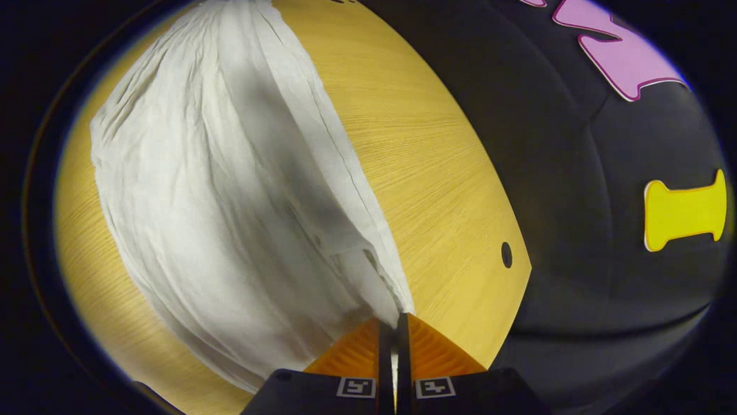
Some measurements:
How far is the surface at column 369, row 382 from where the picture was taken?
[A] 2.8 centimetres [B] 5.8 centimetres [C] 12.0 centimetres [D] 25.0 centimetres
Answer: B
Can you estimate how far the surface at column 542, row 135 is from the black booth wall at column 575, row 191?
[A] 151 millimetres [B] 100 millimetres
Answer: A
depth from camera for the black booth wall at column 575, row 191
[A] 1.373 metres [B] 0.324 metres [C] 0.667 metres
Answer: B
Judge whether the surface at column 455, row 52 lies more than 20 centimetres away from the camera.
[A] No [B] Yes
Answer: B
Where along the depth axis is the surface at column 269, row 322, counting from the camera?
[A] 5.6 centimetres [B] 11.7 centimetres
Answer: B
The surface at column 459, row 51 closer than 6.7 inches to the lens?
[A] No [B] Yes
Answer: A
